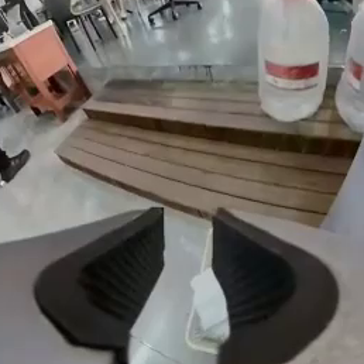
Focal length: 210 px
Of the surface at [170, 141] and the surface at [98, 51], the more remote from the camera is the surface at [98, 51].
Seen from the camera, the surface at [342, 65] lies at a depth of 752mm.
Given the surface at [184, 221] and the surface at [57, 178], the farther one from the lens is the surface at [57, 178].
